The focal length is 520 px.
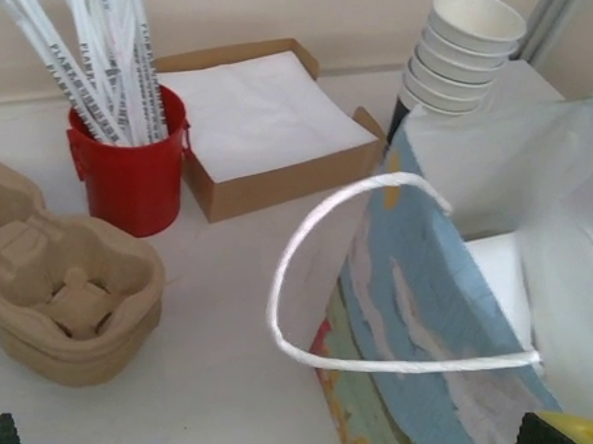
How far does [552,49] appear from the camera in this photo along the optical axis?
0.870 metres

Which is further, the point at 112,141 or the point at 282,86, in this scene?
the point at 282,86

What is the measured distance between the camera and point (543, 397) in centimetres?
17.1

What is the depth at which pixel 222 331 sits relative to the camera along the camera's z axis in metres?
0.440

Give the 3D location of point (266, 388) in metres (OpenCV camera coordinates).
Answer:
(-0.025, 0.135, 0.414)

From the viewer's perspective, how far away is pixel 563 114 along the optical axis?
0.283 m

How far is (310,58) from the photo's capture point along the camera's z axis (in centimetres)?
65.6

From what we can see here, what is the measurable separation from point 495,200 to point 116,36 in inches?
12.45

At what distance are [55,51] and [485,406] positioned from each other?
0.384m

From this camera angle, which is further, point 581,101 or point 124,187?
point 124,187

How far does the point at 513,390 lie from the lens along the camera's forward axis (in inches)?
7.24

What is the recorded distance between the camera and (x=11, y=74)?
0.577 metres

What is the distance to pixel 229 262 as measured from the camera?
0.491m

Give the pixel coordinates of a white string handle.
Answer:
[276,285]

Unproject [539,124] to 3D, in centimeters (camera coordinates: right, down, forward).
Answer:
(12.8, -5.1, 28.5)

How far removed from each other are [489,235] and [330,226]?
225 mm

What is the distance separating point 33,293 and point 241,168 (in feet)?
0.741

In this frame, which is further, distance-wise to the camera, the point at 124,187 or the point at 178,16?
the point at 178,16
